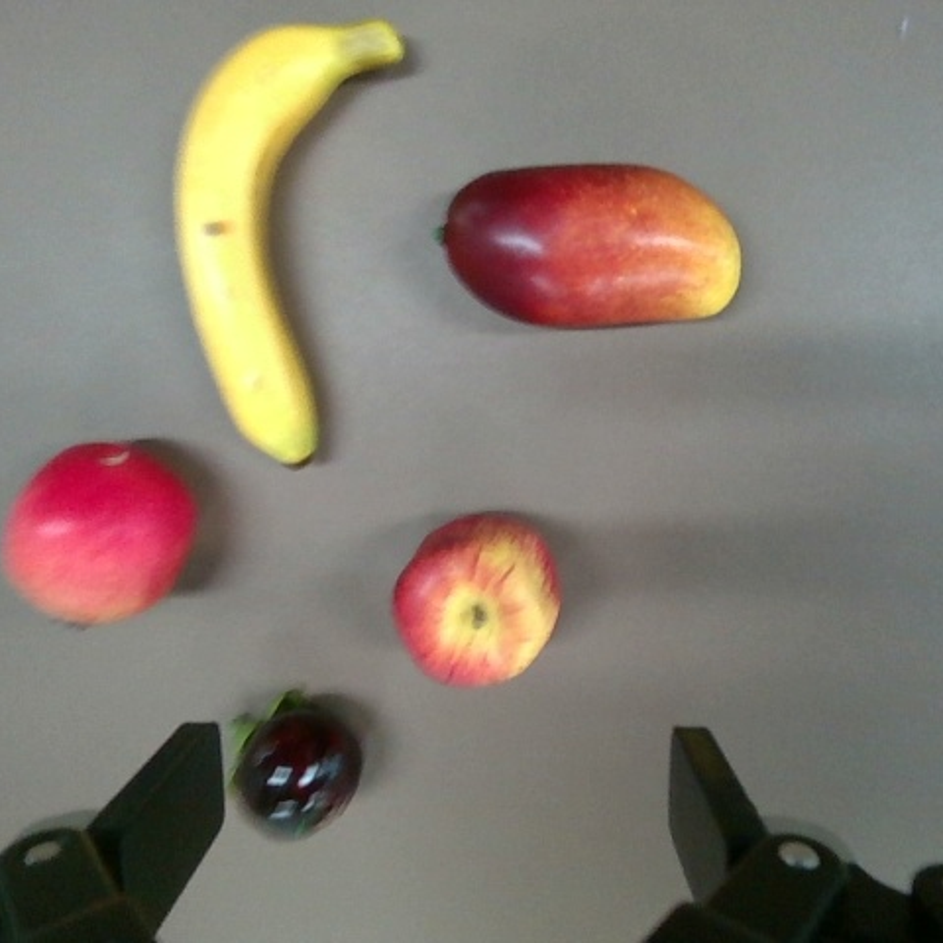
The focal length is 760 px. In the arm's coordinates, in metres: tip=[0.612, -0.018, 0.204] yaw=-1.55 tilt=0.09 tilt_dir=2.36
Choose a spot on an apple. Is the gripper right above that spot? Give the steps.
Apple: pixel (476, 598)
Spot straight below the gripper: (491, 576)
Error right in the image ≈ -0.006 m
Error up in the image ≈ -0.009 m
Image right, in the arm's axes = (cos(yaw), sin(yaw)) = (cos(-1.55), sin(-1.55)) = (0.021, -1.000)
Image up, in the arm's axes = (-sin(yaw), cos(yaw)) = (1.000, 0.021)
Move = error right × image right + error up × image up = -0.006 × (0.021, -1.000) + (-0.009) × (1.000, 0.021) = (-0.009, 0.006) m
New position = tip + move = (0.612, -0.018) + (-0.009, 0.006) = (0.603, -0.012) m
Length of the move = √((-0.009)² + 0.006²) = 0.011 m
Lined up (within 0.02 m)? 0.011 < 0.02, so yes
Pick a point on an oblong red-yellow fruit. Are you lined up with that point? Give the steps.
Oblong red-yellow fruit: pixel (594, 244)
Spot straight below the gripper: (491, 576)
Error right in the image ≈ 0.043 m
Error up in the image ≈ 0.130 m
Image right, in the arm's axes = (cos(yaw), sin(yaw)) = (cos(-1.55), sin(-1.55)) = (0.021, -1.000)
Image up, in the arm's axes = (-sin(yaw), cos(yaw)) = (1.000, 0.021)
Move = error right × image right + error up × image up = 0.043 × (0.021, -1.000) + 0.130 × (1.000, 0.021) = (0.131, -0.040) m
New position = tip + move = (0.612, -0.018) + (0.131, -0.040) = (0.743, -0.058) m
Length of the move = √(0.131² + (-0.040)²) = 0.137 m
Lined up (within 0.02 m)? 0.137 ≥ 0.02, so no
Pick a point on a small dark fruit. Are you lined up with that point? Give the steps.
Small dark fruit: pixel (295, 767)
Spot straight below the gripper: (491, 576)
Error right in the image ≈ -0.095 m
Error up in the image ≈ -0.096 m
Image right, in the arm's axes = (cos(yaw), sin(yaw)) = (cos(-1.55), sin(-1.55)) = (0.021, -1.000)
Image up, in the arm's axes = (-sin(yaw), cos(yaw)) = (1.000, 0.021)
Move = error right × image right + error up × image up = -0.095 × (0.021, -1.000) + (-0.096) × (1.000, 0.021) = (-0.098, 0.093) m
New position = tip + move = (0.612, -0.018) + (-0.098, 0.093) = (0.514, 0.075) m
Length of the move = √((-0.098)² + 0.093²) = 0.135 m
Lined up (within 0.02 m)? 0.135 ≥ 0.02, so no
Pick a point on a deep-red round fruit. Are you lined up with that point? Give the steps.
Deep-red round fruit: pixel (99, 529)
Spot straight below the gripper: (491, 576)
Error right in the image ≈ -0.163 m
Error up in the image ≈ 0.022 m
Image right, in the arm's axes = (cos(yaw), sin(yaw)) = (cos(-1.55), sin(-1.55)) = (0.021, -1.000)
Image up, in the arm's axes = (-sin(yaw), cos(yaw)) = (1.000, 0.021)
Move = error right × image right + error up × image up = -0.163 × (0.021, -1.000) + 0.022 × (1.000, 0.021) = (0.019, 0.163) m
New position = tip + move = (0.612, -0.018) + (0.019, 0.163) = (0.631, 0.145) m
Length of the move = √(0.019² + 0.163²) = 0.164 m
Lined up (within 0.02 m)? 0.164 ≥ 0.02, so no
